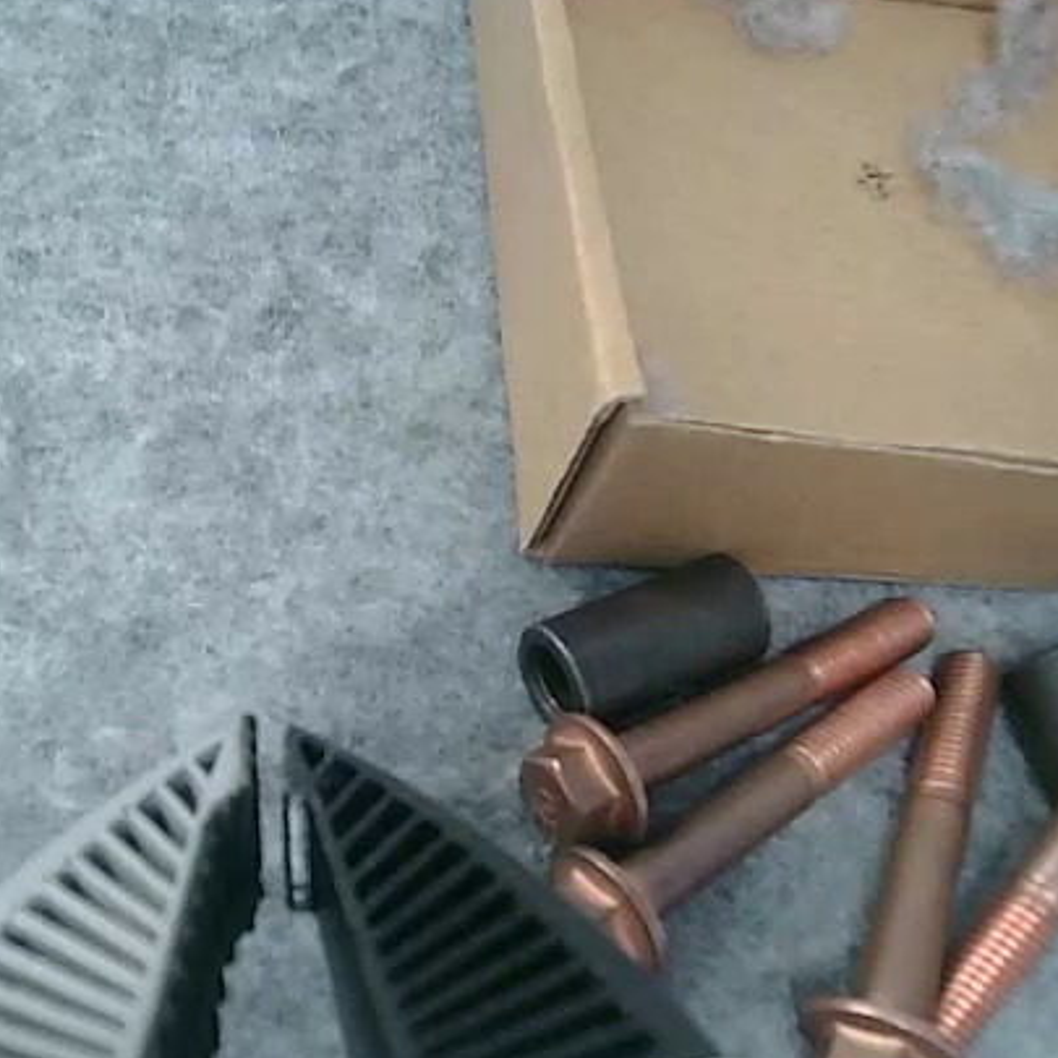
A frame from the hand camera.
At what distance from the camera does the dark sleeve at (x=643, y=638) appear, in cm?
17.1 cm
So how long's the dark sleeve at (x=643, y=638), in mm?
38 mm
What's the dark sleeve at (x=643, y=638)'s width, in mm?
19 mm
